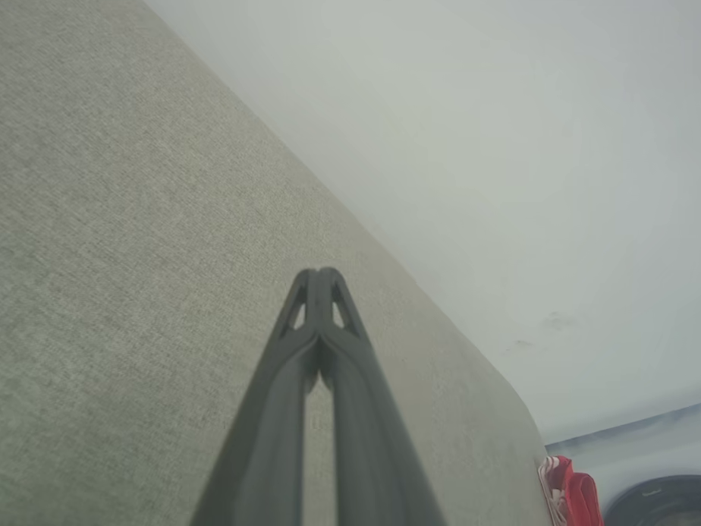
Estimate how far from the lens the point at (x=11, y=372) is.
5.2 inches.
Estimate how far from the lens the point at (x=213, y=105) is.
12.9 inches.
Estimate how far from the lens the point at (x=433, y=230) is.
28.8 inches.
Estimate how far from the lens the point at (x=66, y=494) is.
5.2 inches.
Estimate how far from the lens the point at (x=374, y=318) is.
13.8 inches.
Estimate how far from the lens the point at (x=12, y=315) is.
5.5 inches.
